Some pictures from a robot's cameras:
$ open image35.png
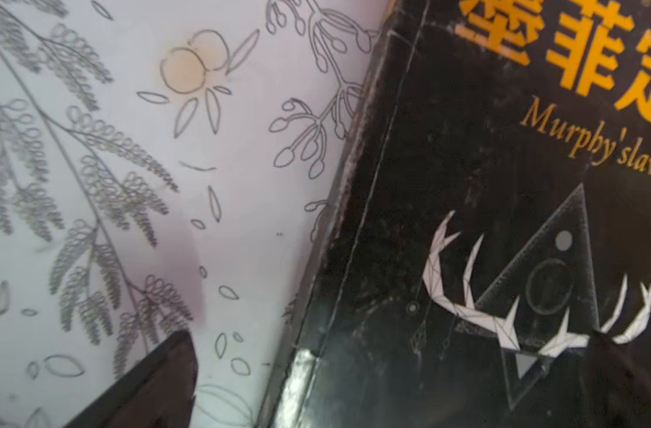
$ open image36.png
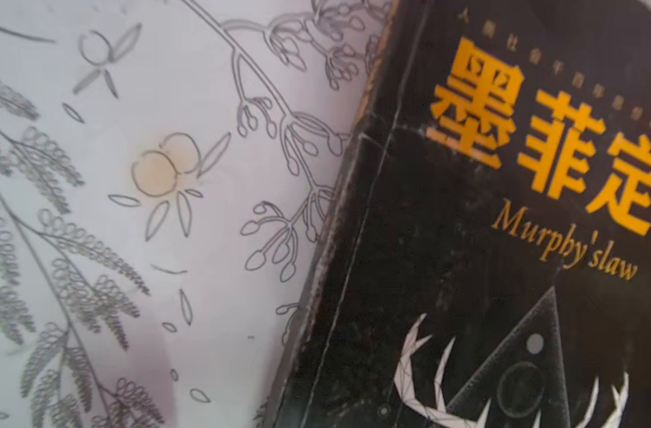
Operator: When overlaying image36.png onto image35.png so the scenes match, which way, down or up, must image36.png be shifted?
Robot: up
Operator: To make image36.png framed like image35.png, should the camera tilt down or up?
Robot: down
